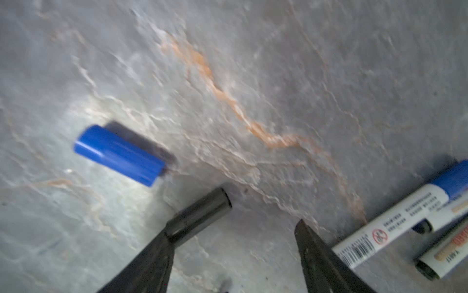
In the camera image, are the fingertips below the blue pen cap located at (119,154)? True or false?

True.

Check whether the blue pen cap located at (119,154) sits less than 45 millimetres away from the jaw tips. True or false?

false

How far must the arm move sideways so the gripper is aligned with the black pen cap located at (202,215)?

From here, 0.018 metres left.

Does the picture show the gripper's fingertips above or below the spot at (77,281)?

The gripper's fingertips appear above the spot at (77,281) in the picture.

